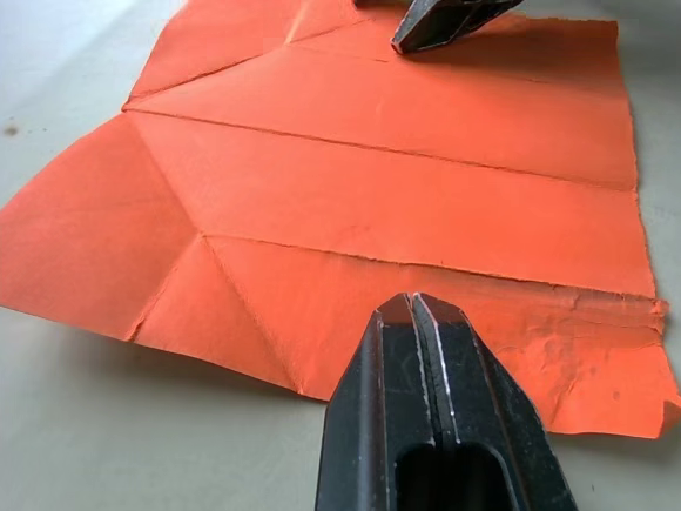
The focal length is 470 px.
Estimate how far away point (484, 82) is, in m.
0.145
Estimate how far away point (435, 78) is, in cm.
14.5
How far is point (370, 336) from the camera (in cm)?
7.4
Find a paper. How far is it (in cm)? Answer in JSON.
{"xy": [389, 176], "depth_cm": 12.3}
